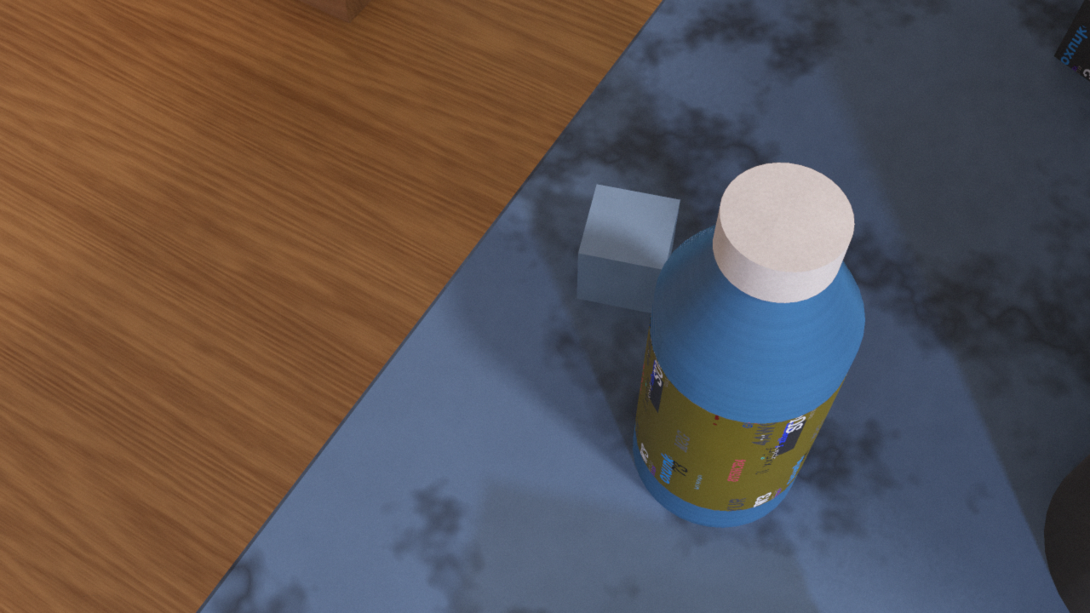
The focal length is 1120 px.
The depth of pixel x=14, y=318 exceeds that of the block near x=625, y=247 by 33.7 inches.
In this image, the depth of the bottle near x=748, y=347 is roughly 10.4 inches.
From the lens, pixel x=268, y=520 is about 13.9 inches away.
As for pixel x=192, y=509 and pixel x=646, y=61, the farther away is pixel x=192, y=509.
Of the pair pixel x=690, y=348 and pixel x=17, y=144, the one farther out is pixel x=17, y=144.
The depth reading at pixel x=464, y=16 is 57.2 inches.
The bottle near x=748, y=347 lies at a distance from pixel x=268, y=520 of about 6.8 inches.
